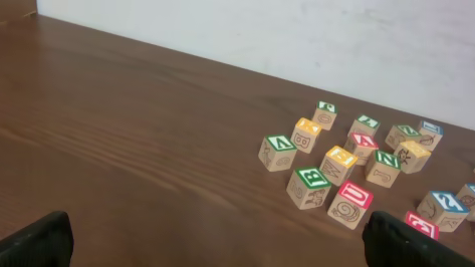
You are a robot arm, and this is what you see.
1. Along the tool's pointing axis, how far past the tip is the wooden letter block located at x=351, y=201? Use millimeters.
Roughly 178 mm ahead of the tips.
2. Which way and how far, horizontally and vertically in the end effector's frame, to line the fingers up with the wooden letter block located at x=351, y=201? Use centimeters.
Move the gripper 13.4 cm to the right and 14.4 cm down.
